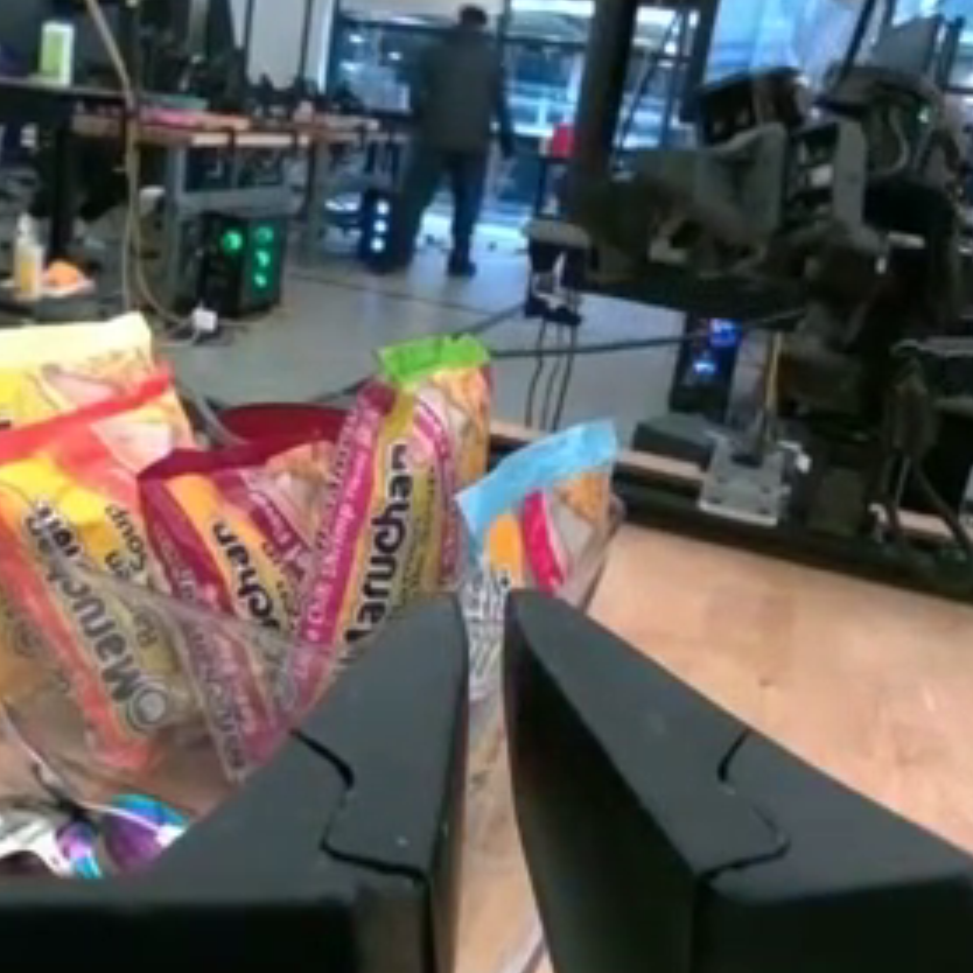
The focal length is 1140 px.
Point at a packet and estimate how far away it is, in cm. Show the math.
Pixel: (43, 474)
Edges: (61, 417), (133, 771)
Size in pixels = √((133 − 61)² + (771 − 417)²) = 361 px
True size ≈ 13.4 cm
Depth = focal length × true size ÷ size in pixels = 1140 × 13.4 ÷ 361 = 42.3 cm
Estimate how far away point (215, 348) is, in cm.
438.3
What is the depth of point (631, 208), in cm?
61.7
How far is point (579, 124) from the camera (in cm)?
121.0
